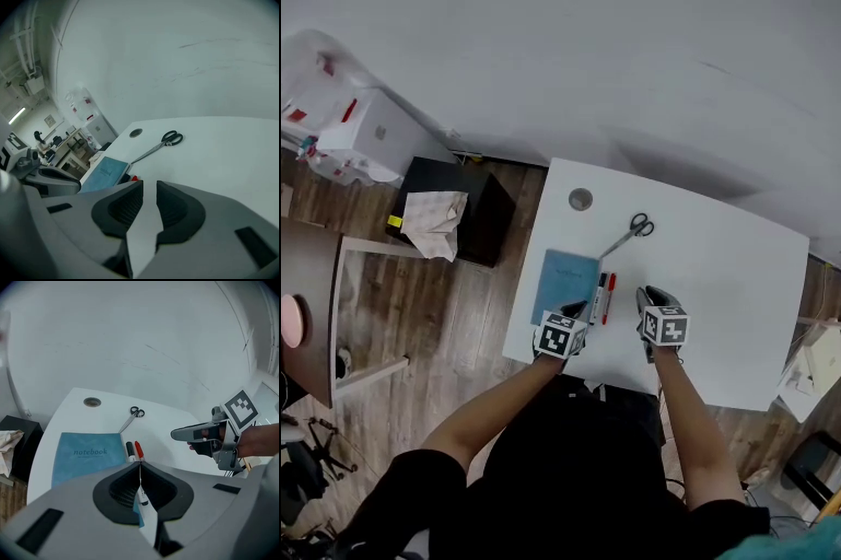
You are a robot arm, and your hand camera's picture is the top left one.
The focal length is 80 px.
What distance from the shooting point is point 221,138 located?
6.46 inches

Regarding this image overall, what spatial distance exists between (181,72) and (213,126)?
0.349m

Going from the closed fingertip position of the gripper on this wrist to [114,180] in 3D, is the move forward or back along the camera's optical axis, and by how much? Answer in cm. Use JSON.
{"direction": "forward", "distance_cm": 10.4}

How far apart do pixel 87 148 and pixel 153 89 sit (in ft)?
11.876

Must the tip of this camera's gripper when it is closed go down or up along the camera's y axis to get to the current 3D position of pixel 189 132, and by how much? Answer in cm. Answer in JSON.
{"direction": "up", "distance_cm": 7.8}

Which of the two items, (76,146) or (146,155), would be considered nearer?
(146,155)

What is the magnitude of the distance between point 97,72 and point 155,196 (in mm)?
1035

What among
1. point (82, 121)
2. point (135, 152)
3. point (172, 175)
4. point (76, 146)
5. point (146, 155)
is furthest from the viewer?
point (76, 146)

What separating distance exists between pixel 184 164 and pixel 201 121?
0.191 metres

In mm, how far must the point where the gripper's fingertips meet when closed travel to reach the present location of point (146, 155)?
143

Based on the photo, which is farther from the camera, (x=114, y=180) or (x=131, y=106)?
(x=131, y=106)

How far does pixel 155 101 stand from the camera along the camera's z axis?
559 mm

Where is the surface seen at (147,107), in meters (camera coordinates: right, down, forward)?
(0.065, -0.252, 0.635)

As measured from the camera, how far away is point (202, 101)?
36.8 cm

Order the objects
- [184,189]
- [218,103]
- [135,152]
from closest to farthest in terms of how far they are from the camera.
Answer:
[184,189] → [135,152] → [218,103]

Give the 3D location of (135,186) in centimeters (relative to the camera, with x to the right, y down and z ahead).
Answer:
(-0.5, 5.2, 8.4)

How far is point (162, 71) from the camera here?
1.291 ft

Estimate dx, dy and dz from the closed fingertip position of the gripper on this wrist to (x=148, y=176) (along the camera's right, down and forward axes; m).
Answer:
(0.016, 0.039, 0.086)

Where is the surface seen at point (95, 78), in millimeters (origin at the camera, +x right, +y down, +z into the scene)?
(-492, -646, 726)

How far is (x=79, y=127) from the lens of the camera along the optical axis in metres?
2.615

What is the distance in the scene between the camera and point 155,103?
0.570 metres

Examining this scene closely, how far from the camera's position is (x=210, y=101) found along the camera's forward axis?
0.338m

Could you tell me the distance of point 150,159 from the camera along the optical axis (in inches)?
9.07

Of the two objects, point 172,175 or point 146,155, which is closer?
point 172,175

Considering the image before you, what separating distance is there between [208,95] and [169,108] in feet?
0.866

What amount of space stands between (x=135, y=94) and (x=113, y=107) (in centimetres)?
36.8

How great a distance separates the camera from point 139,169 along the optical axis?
0.726ft
